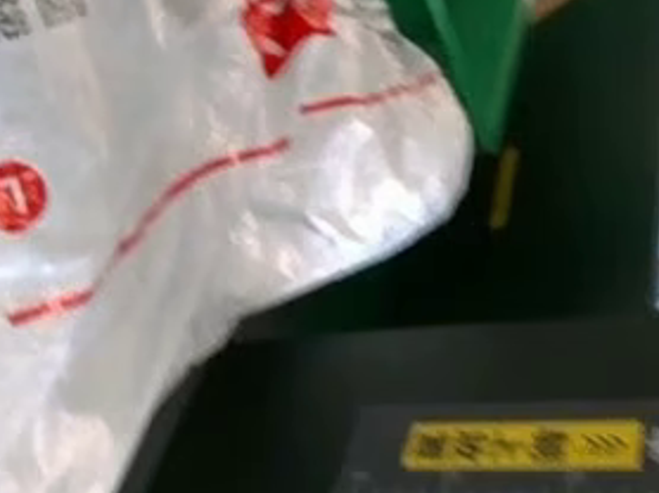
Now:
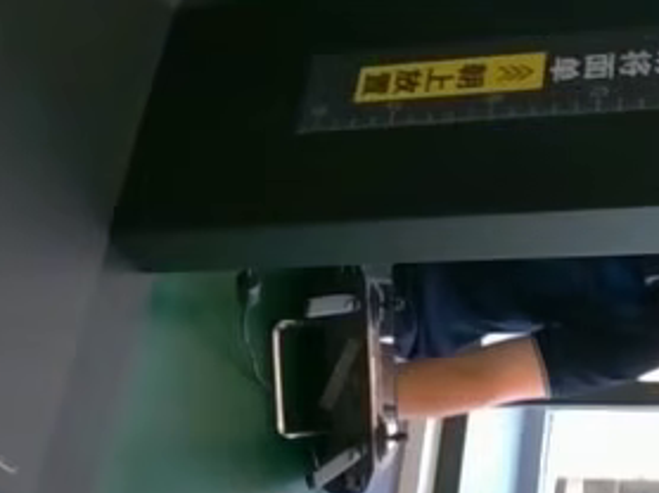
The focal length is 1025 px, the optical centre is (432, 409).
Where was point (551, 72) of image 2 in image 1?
[649, 448]
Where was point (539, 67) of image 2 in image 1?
[634, 440]
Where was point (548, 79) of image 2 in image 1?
[646, 457]
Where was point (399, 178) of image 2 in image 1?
out of view
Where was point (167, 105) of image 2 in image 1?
[184, 453]
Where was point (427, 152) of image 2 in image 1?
out of view
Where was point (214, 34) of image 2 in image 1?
[251, 373]
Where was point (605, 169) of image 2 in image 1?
out of view
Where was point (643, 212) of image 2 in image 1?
out of view
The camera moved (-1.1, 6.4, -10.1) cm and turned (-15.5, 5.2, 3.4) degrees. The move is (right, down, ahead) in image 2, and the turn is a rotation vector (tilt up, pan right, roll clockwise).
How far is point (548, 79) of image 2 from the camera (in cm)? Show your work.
Same point in image 1: (646, 457)
Lens distortion: small
Without the rotation = (646, 457) rotated by (15.5, -5.2, -3.4) degrees = (548, 167)
Shift in y = 167 − 79 = 88 px
Pixels from centre = 167 − 409 = -242 px
Depth = (focal length × move down − pixels from centre × move ahead) ÷ shift = (1025 × 6.4 − (-242) × (-10.1)) ÷ 88 = (6560 − 2444.2) ÷ 88 = 4115.8 ÷ 88 = 46.8 cm
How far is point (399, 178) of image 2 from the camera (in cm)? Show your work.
Same point in image 1: out of view, so can't triangulate
Estimated depth ≈ 45.9 cm
